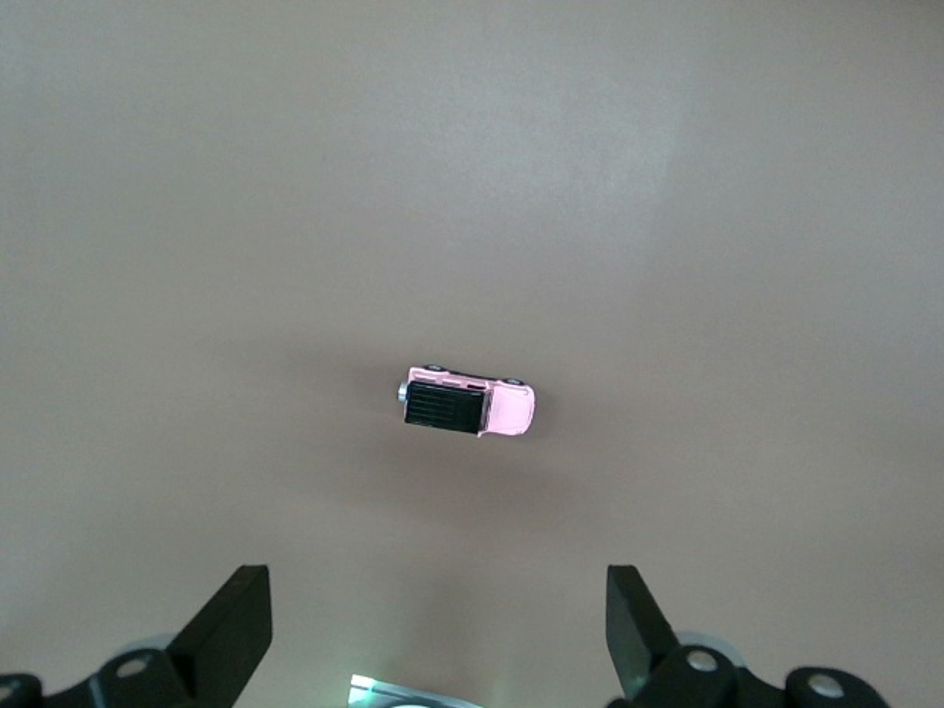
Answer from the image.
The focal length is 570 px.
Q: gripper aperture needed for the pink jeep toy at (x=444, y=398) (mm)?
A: Roughly 56 mm.
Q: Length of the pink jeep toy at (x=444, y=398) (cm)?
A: Roughly 13.0 cm.
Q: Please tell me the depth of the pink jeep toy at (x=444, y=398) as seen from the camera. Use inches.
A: Roughly 21.0 in.
